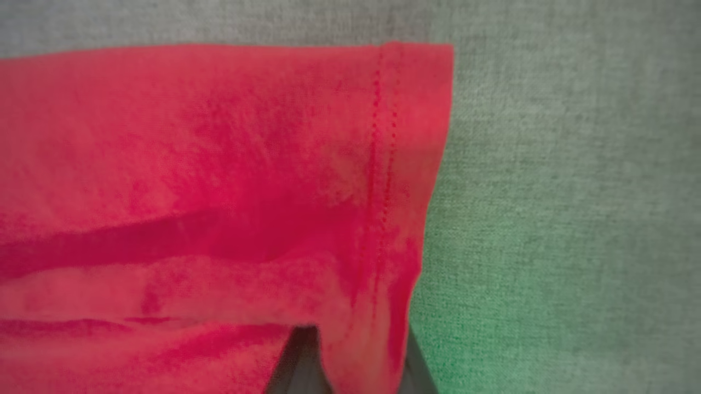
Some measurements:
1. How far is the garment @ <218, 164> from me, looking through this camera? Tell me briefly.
Around 3.2 inches.
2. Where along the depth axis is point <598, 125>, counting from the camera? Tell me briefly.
2.9 inches from the camera.
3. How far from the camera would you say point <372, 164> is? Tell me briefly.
3.0 inches.
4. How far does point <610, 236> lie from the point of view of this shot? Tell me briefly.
3.2 inches from the camera.
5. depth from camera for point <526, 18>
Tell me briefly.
Somewhere near 2.8 inches.
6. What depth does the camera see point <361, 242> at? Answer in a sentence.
The camera is 3.2 inches from point <361, 242>.
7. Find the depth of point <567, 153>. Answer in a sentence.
Its depth is about 3.0 inches.
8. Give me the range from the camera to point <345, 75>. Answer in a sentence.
Its depth is about 2.8 inches.
